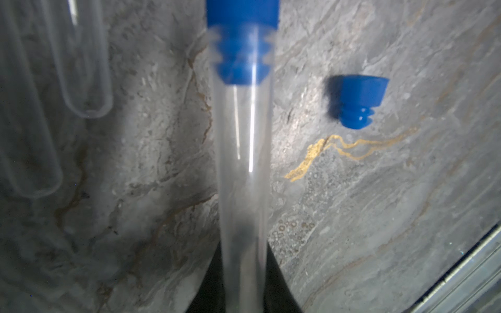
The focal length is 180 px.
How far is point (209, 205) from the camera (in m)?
0.093
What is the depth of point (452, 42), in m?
0.081
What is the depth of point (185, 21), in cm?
6.5
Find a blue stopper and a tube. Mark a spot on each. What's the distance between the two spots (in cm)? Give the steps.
Blue stopper: at (362, 89), depth: about 7.0 cm
Tube: at (73, 17), depth: about 6.0 cm
Offset in the image plane: about 10.8 cm
Depth offset = 7.0 - 6.0 = 1.0 cm
Straight-line distance = sqrt(offset in the image plane^2 + depth offset^2) = sqrt(10.8^2 + 1.0^2) = 10.8 cm
